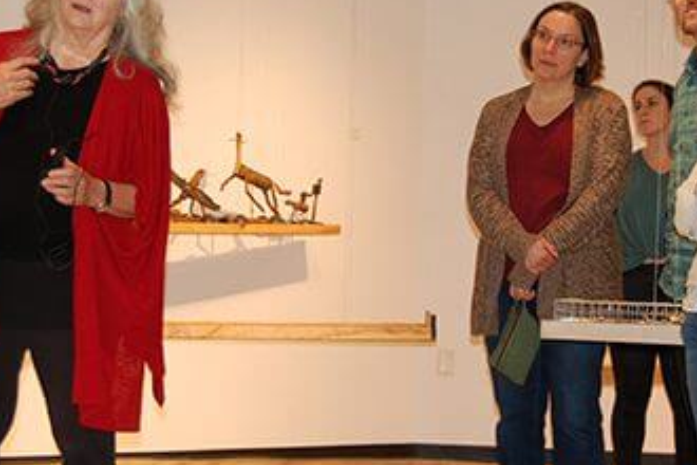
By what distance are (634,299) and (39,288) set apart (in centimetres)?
254

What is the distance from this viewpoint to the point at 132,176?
117 inches

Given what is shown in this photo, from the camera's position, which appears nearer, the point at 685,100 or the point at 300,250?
the point at 685,100

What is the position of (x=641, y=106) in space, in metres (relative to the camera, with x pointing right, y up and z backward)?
(1.09, 0.47, -5.32)

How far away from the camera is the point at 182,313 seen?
6.22m

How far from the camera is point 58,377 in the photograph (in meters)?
2.87

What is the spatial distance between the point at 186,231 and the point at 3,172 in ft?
9.45

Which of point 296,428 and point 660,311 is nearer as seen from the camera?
point 660,311

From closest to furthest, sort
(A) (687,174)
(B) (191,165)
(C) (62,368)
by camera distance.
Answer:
(C) (62,368) < (A) (687,174) < (B) (191,165)

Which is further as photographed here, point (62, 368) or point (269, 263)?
point (269, 263)

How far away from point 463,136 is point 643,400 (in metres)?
1.93

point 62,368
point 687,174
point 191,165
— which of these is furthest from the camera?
point 191,165

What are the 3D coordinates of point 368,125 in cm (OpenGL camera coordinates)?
(9, 49, -649)

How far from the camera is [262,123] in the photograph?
6336 mm

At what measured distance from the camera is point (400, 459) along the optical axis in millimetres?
6397

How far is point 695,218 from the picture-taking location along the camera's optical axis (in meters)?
2.90

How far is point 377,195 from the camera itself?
6.49 m

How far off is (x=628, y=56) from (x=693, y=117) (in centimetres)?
312

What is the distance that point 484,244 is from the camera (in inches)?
149

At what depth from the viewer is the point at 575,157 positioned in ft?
12.1

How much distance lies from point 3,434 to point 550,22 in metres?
1.78

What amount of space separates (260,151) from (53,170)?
11.6 feet

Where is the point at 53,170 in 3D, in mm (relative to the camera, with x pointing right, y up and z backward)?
(-584, 124, -2818)
